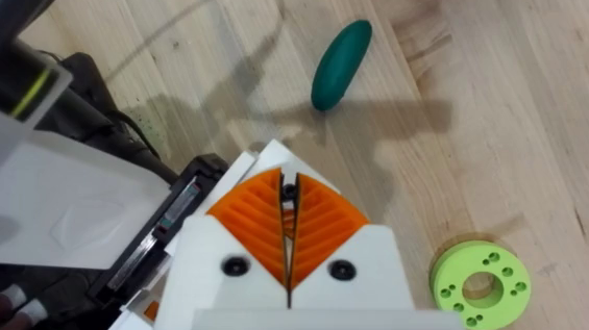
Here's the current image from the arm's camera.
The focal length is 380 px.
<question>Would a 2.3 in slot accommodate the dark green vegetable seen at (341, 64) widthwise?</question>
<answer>Yes.</answer>
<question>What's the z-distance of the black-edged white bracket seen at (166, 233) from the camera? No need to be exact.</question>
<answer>Approx. 8 in.</answer>
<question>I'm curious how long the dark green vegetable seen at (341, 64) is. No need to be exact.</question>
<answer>Approx. 4 in.</answer>
